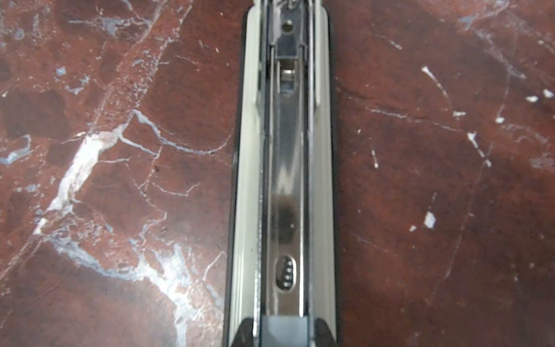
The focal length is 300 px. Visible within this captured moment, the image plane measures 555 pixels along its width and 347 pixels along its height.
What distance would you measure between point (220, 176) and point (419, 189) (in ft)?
0.254

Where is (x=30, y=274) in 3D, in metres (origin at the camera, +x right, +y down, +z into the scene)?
(-0.101, 0.038, 0.124)

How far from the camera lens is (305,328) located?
0.078 m

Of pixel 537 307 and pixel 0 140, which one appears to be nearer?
pixel 537 307

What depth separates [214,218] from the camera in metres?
0.119

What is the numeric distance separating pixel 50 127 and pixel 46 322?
7.5 cm

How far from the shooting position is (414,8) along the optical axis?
122mm

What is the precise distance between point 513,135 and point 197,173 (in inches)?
4.82

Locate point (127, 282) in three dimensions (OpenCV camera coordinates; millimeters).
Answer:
(-59, 40, 119)

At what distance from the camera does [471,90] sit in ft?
0.378

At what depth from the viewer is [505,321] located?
10.5 centimetres

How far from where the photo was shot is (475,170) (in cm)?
11.2

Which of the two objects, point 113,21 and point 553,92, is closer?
point 553,92

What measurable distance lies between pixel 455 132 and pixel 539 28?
0.052 m

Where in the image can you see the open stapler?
(286, 169)

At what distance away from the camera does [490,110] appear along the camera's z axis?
0.373ft

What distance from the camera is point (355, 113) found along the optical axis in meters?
0.119
